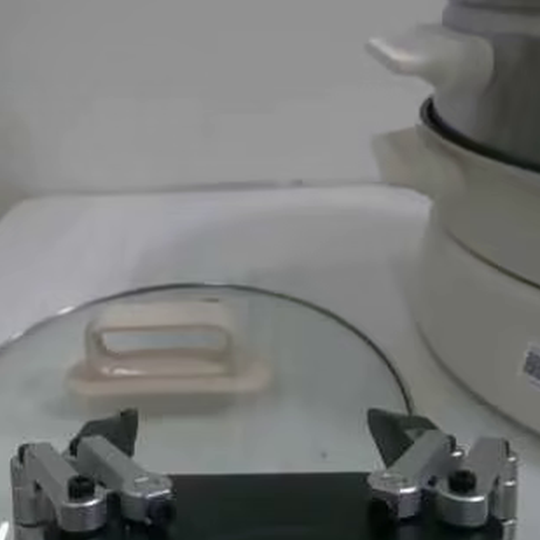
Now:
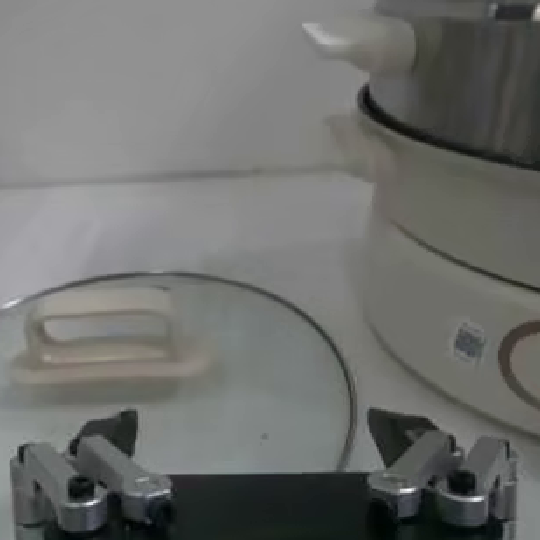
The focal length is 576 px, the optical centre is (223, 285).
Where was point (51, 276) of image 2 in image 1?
[98, 286]
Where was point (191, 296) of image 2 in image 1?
[241, 309]
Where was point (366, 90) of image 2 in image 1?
[429, 104]
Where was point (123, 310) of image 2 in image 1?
[184, 324]
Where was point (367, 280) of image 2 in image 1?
[424, 298]
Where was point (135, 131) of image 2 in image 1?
[179, 142]
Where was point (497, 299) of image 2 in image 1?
out of view
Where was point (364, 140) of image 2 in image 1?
[430, 155]
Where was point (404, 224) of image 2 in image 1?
[471, 243]
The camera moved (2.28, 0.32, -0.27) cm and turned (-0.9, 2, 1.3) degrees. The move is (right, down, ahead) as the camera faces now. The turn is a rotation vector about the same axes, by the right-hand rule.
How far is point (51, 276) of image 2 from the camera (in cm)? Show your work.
Match in image 1: (98, 286)
Lens distortion: small
Without the rotation = (98, 286) rotated by (0.9, -2, -1.3) degrees = (77, 280)
Disparity in x = 77 - 51 = 26 px
Pixels from centre = 77 - 223 = -146 px
Depth = (focal length × move right - pixels from centre × move ahead) / disparity = (576 × 2.28 - (-146) × (-0.27)) / 26 = (1313.28 - 39.42) / 26 = 1273.86 / 26 = 49.0 cm
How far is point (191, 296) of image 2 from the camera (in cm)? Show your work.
Match in image 1: (241, 309)
Lens distortion: small
Without the rotation = (241, 309) rotated by (0.9, -2, -1.3) degrees = (221, 300)
Disparity in x = 221 - 191 = 30 px
Pixels from centre = 221 - 223 = -2 px
Depth = (focal length × move right - pixels from centre × move ahead) / disparity = (576 × 2.28 - (-2) × (-0.27)) / 30 = (1313.28 - 0.54) / 30 = 1312.74 / 30 = 43.8 cm
